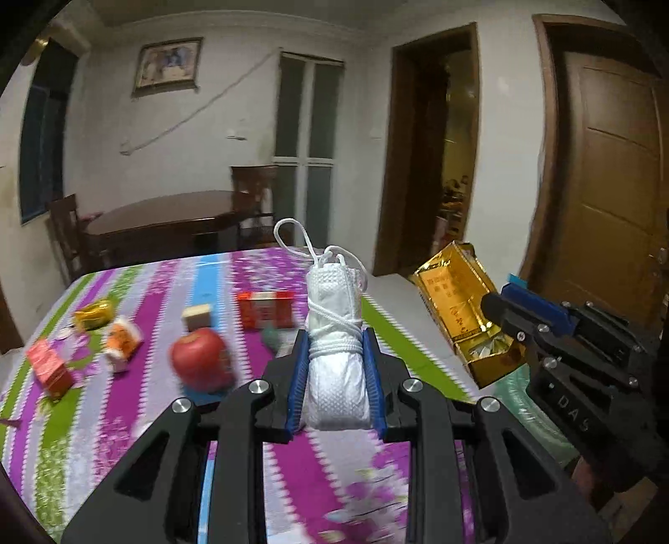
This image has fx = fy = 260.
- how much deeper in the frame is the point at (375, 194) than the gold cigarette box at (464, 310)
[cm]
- 197.7 centimeters
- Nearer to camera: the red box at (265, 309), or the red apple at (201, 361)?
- The red apple
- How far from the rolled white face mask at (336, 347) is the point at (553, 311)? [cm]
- 12.7 centimeters
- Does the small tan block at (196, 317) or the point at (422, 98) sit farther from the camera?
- The point at (422, 98)
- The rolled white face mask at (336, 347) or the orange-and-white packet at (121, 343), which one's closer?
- The rolled white face mask
